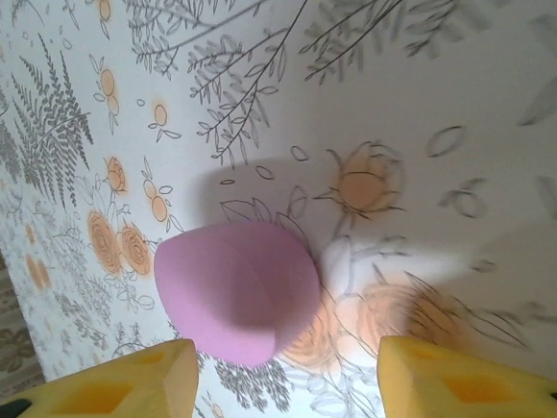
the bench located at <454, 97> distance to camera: 7.4 centimeters
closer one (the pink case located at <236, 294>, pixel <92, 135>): the pink case located at <236, 294>
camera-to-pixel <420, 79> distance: 7.7 centimeters
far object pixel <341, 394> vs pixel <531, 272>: pixel <341, 394>
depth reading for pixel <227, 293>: 9.8 centimeters
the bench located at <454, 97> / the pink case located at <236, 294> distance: 6.7 centimeters
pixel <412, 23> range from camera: 7.6 centimeters
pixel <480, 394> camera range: 7.1 centimeters
